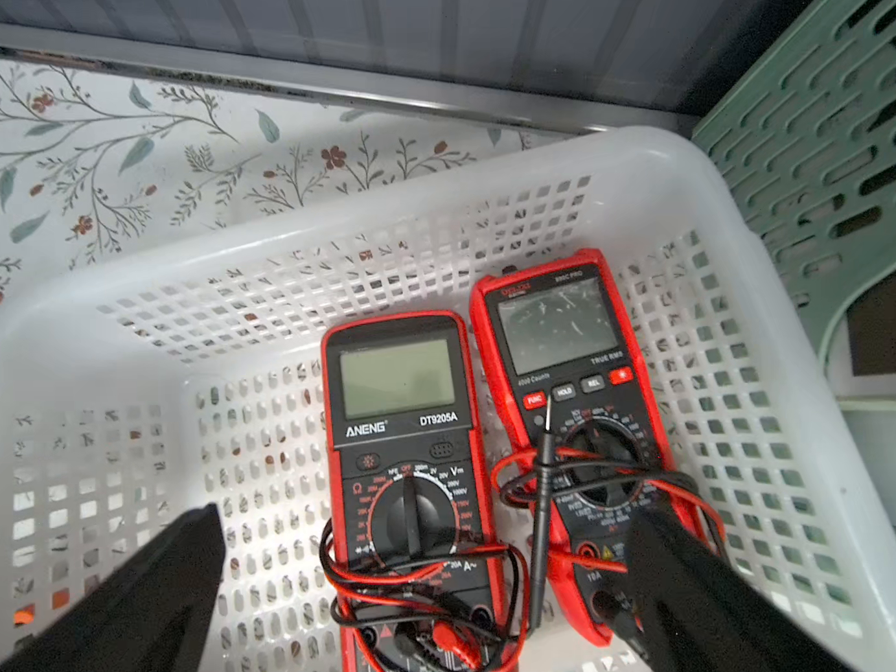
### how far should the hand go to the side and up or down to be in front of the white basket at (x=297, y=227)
Left 0.063 metres; up 0.021 metres

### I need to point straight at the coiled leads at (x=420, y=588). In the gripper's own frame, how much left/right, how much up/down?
Left 0.006 metres; down 0.135 metres

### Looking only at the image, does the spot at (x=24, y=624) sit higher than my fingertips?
No

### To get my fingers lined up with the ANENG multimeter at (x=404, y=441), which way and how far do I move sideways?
Left 0.016 metres

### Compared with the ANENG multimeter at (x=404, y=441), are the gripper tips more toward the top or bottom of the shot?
Bottom

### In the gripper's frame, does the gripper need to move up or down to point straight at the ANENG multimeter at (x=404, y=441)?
Down

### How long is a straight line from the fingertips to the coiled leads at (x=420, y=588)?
Around 0.152 metres

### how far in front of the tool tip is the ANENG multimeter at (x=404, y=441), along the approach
Around 0.117 metres

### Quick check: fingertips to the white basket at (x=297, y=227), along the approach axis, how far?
Around 0.129 metres

